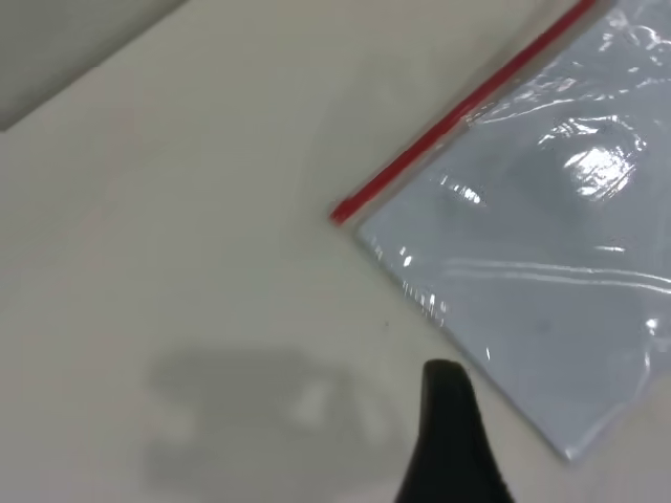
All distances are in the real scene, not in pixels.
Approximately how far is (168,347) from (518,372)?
0.778 ft

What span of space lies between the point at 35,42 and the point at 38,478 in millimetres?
289

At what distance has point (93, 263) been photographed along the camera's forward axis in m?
0.429

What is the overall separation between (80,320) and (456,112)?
0.302 m

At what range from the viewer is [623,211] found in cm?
47.5

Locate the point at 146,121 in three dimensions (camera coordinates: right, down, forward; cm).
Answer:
(-13.8, -9.7, 45.3)

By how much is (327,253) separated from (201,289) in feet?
0.293

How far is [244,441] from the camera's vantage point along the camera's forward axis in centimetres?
41.6

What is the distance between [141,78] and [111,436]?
9.69 inches

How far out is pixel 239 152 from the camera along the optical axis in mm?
457

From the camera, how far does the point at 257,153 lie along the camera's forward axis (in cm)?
45.8

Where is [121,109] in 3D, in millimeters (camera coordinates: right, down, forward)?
(-155, -105, 453)

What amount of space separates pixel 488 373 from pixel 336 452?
11.7 centimetres

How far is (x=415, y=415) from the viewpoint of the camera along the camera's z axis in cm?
43.2

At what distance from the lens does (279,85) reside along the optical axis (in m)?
0.471

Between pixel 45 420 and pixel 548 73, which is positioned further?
pixel 548 73

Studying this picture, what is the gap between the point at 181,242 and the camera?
43.8 cm

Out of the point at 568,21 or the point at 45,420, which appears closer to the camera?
the point at 45,420

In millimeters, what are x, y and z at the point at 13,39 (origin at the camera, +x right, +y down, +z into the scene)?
(-221, -148, 435)

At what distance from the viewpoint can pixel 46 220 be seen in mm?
431

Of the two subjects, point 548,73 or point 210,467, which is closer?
point 210,467
